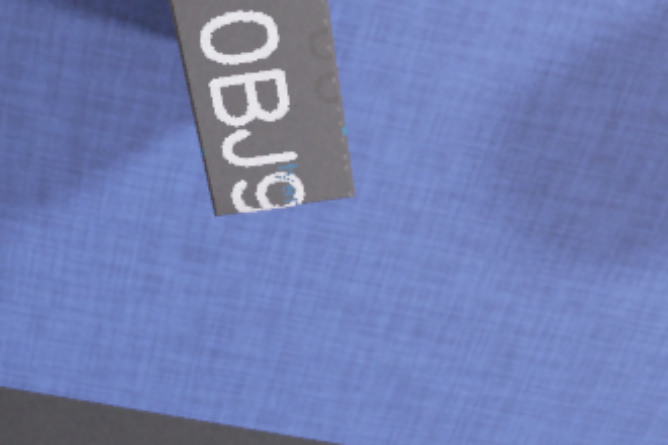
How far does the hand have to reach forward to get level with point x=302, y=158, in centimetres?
about 5.9 centimetres
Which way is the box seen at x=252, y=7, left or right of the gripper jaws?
left
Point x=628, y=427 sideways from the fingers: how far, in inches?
right: 4.6 inches
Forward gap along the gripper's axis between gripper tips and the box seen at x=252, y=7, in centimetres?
about 5.9 centimetres
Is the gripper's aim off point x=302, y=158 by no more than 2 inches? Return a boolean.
true
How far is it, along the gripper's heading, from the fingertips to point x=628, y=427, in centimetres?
about 14.6 centimetres
